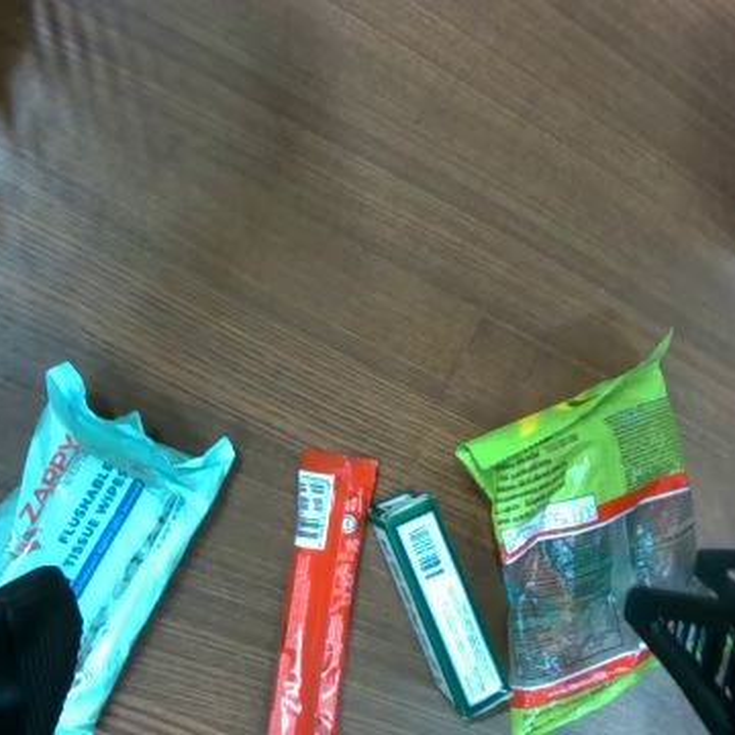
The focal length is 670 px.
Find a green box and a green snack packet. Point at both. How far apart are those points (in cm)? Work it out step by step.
Green box: pixel (464, 664), depth ≈ 27.8 cm
Green snack packet: pixel (578, 470), depth ≈ 30.4 cm
Gap in the image plane ≈ 9.5 cm
Depth gap = 30.4 - 27.8 = 2.6 cm
Distance = √(gap in the image plane² + depth gap²) = √(9.5² + 2.6²) = 9.8 cm
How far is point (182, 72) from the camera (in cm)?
30.0
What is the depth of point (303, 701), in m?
0.28
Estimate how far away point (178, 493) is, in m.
0.26
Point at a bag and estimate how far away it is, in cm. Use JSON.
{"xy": [103, 513], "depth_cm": 24.1}
